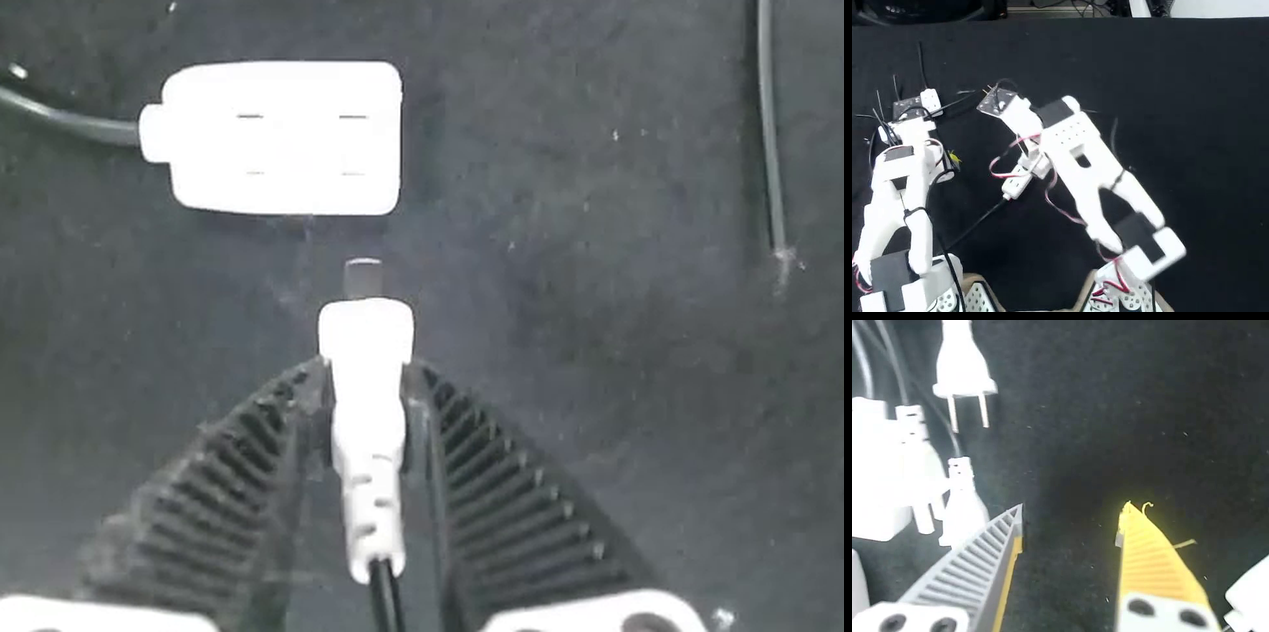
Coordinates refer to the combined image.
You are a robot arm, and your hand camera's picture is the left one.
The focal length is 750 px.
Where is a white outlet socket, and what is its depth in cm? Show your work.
Pixel: (286, 138)
Endpoints: (139, 138), (399, 138)
Apparent size = 399 - 139 = 260 px
Physical size: about 5.8 cm
Depth = focal length * physical size / apparent size = 750 * 5.8 / 260 = 16.7 cm
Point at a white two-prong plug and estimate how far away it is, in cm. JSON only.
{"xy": [366, 368], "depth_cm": 12.5}
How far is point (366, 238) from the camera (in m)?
0.186
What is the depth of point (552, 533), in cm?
8.9
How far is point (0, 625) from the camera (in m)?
0.073
